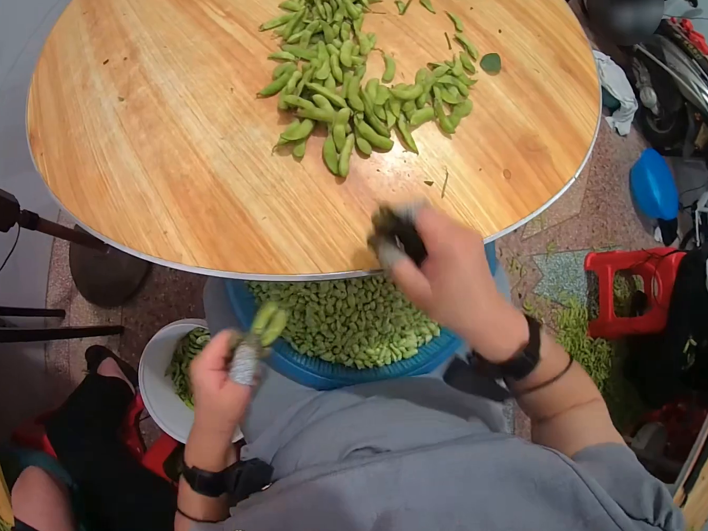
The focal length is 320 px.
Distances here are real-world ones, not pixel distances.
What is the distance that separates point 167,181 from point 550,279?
4.415 ft

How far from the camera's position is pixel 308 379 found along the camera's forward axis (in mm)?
443

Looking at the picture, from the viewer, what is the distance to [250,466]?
0.965 feet

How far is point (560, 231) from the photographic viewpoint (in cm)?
119.1

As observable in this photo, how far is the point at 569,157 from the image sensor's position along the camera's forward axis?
1.162ft

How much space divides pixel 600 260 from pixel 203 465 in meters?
1.509

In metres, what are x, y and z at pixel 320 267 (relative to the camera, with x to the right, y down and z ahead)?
(-0.032, 0.002, 0.302)

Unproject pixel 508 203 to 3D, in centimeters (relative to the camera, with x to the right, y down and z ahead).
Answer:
(17.5, -6.9, 33.2)

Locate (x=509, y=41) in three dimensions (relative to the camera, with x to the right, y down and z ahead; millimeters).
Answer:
(249, -352, 374)

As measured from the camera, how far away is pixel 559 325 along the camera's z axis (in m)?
1.135

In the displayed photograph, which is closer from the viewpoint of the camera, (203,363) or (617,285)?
(203,363)

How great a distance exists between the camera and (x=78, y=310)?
94.3cm

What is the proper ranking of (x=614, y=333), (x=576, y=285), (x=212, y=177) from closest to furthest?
(x=212, y=177)
(x=614, y=333)
(x=576, y=285)

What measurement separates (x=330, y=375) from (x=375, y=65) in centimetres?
43.2

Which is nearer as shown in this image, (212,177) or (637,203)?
(212,177)

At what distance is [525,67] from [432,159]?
0.260m

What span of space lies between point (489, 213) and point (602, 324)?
119.5 cm

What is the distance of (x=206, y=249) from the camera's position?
0.293 meters

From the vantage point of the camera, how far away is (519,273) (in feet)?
3.761

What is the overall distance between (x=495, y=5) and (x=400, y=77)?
1.013ft

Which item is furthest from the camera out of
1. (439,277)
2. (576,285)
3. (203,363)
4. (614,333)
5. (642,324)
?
(576,285)

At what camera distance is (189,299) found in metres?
1.027
